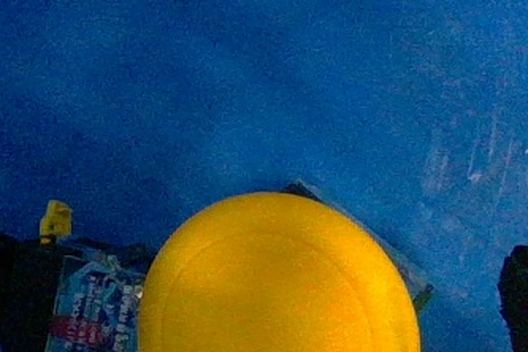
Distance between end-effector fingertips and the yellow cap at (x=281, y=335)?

0.9 in

